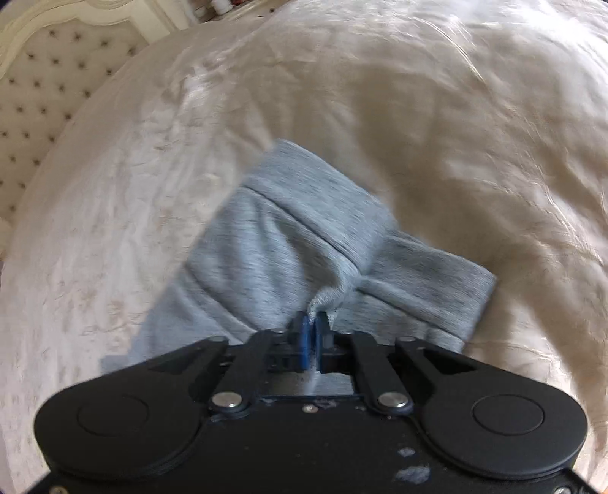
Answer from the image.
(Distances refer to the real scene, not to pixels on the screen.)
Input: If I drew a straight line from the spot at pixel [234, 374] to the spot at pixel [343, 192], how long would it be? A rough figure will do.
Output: approx 12 centimeters
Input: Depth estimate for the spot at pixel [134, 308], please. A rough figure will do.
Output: About 26 centimeters from the camera.
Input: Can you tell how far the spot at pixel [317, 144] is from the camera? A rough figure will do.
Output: Depth: 21 centimeters.
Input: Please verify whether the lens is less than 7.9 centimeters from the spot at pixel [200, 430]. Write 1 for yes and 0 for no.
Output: 1
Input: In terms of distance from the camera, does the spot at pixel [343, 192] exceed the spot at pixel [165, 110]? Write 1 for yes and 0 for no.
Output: 0
